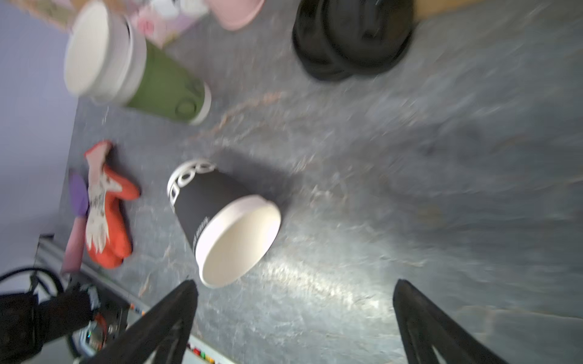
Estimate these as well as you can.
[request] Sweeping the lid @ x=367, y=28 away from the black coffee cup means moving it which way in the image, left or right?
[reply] right
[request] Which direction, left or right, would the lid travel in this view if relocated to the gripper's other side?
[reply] left
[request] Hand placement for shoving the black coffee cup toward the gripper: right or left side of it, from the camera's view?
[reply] left
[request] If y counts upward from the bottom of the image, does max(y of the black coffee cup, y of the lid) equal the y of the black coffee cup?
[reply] no
